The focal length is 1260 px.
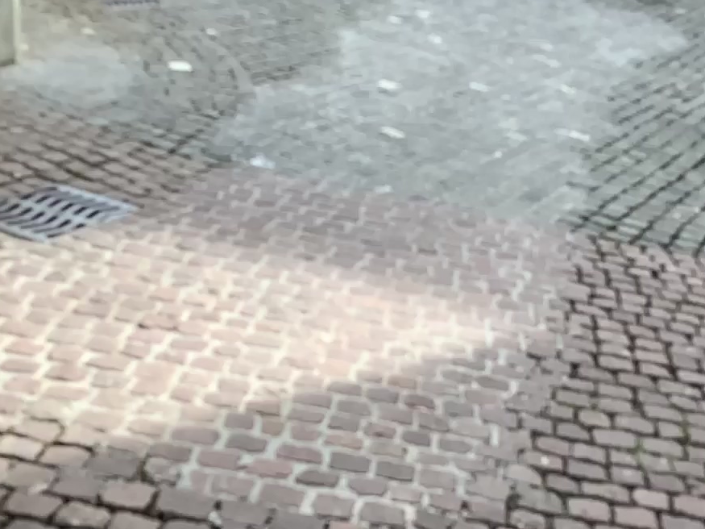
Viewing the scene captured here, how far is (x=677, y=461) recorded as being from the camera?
322 cm

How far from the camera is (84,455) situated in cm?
280

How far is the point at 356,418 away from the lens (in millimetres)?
3191

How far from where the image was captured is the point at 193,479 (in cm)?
278

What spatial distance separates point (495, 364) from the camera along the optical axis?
12.0 feet

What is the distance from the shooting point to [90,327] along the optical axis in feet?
11.4

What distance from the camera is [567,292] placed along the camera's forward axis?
4.38 meters

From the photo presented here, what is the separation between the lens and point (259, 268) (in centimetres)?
415
